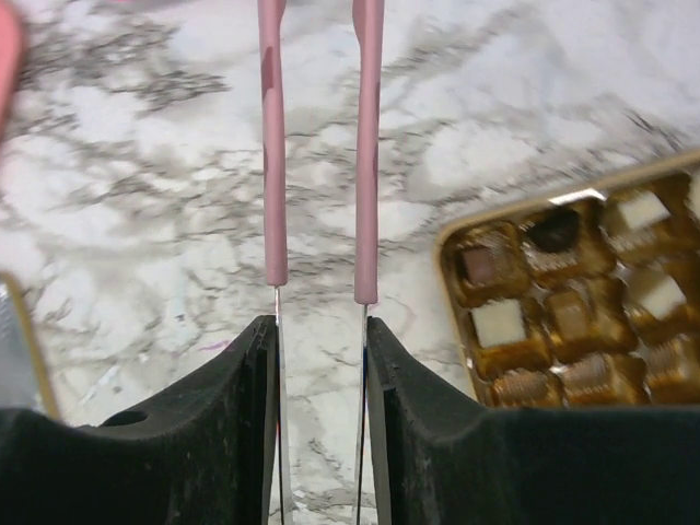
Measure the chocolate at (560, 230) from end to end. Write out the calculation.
Physical size ≈ 2.7 cm
Endpoints: (537, 246), (580, 218)
Size in the image = √((580 - 537)² + (246 - 218)²) = 51 px
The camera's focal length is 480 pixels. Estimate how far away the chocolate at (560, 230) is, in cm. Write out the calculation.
Depth = focal length · physical size / size in the image = 480 · 2.7 / 51 = 25.4 cm
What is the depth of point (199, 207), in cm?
34.2
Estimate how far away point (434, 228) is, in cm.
31.3
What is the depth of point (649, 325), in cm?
25.7
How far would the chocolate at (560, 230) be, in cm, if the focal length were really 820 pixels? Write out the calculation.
Depth = focal length · physical size / size in the image = 820 · 2.7 / 51 = 43.4 cm
